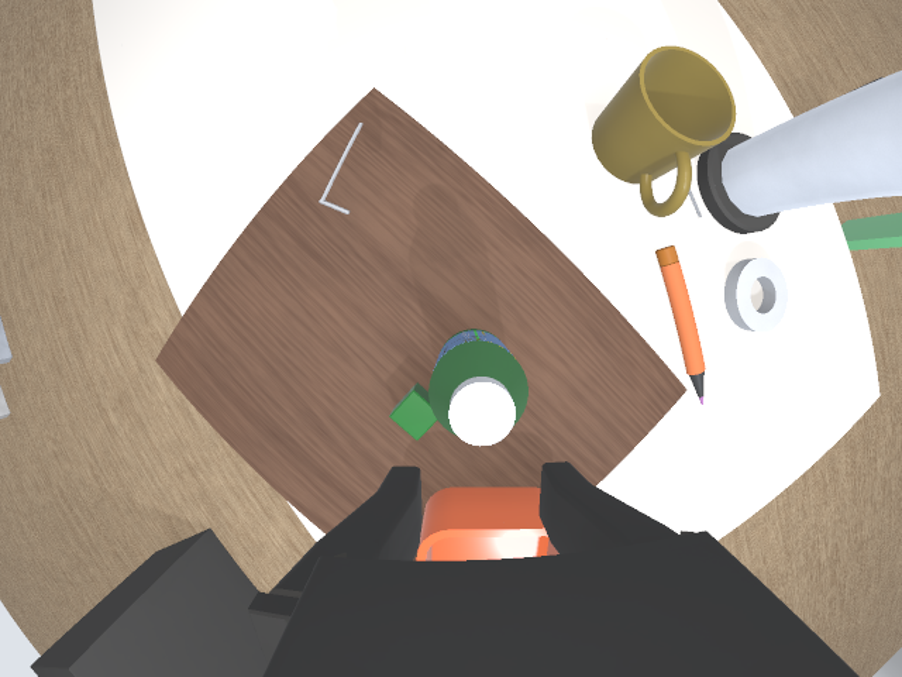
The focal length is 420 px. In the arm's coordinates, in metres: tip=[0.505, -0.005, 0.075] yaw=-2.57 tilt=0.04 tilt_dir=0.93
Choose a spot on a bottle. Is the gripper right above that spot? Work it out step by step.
Bottle: pixel (478, 397)
Where the gripper would land: (475, 432)
Offset right in the image ≈ 0.001 m
Offset up in the image ≈ 0.017 m
Image right, in the arm's axes = (cos(yaw), sin(yaw)) = (cos(-2.57), sin(-2.57)) = (-0.841, -0.541)
Image up, in the arm's axes = (-sin(yaw), cos(yaw)) = (0.541, -0.841)
Move = offset right × image right + offset up × image up = 0.001 × (-0.841, -0.541) + 0.017 × (0.541, -0.841) = (0.008, -0.015) m
Goal = tip + move = (0.505, -0.005) + (0.008, -0.015) = (0.513, -0.020) m
Length of the move = √(0.008² + (-0.015)²) = 0.017 m
Lined up (within 0.02 m)? 0.017 < 0.02, so yes
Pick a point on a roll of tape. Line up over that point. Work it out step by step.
Roll of tape: pixel (770, 295)
Where the gripper would land: (475, 432)
Offset right in the image ≈ 0.272 m
Offset up in the image ≈ 0.065 m
Image right, in the arm's axes = (cos(yaw), sin(yaw)) = (cos(-2.57), sin(-2.57)) = (-0.841, -0.541)
Image up, in the arm's axes = (-sin(yaw), cos(yaw)) = (0.541, -0.841)
Move = offset right × image right + offset up × image up = 0.272 × (-0.841, -0.541) + 0.065 × (0.541, -0.841) = (-0.194, -0.202) m
Goal = tip + move = (0.505, -0.005) + (-0.194, -0.202) = (0.311, -0.207) m
Length of the move = √((-0.194)² + (-0.202)²) = 0.280 m
Lined up before moving (within 0.02 m)? 0.280 ≥ 0.02, so no
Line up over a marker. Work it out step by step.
Marker: pixel (682, 316)
Where the gripper would land: (475, 432)
Offset right in the image ≈ 0.170 m
Offset up in the image ≈ 0.046 m
Image right, in the arm's axes = (cos(yaw), sin(yaw)) = (cos(-2.57), sin(-2.57)) = (-0.841, -0.541)
Image up, in the arm's axes = (-sin(yaw), cos(yaw)) = (0.541, -0.841)
Move = offset right × image right + offset up × image up = 0.170 × (-0.841, -0.541) + 0.046 × (0.541, -0.841) = (-0.118, -0.131) m
Goal = tip + move = (0.505, -0.005) + (-0.118, -0.131) = (0.387, -0.136) m
Length of the move = √((-0.118)² + (-0.131)²) = 0.176 m
Lined up before moving (within 0.02 m)? 0.176 ≥ 0.02, so no
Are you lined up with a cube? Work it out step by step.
Cube: pixel (415, 412)
Where the gripper would land: (475, 432)
Offset right in the image ≈ -0.040 m
Offset up in the image ≈ -0.022 m, ignoring height (the point only appears above the landing spot because of the viewpoint)
Image right, in the arm's axes = (cos(yaw), sin(yaw)) = (cos(-2.57), sin(-2.57)) = (-0.841, -0.541)
Image up, in the arm's axes = (-sin(yaw), cos(yaw)) = (0.541, -0.841)
Move = offset right × image right + offset up × image up = -0.040 × (-0.841, -0.541) + (-0.022) × (0.541, -0.841) = (0.022, 0.040) m
Goal = tip + move = (0.505, -0.005) + (0.022, 0.040) = (0.527, 0.035) m
Length of the move = √(0.022² + 0.040²) = 0.046 m
Lined up (within 0.02 m)? 0.046 ≥ 0.02, so no
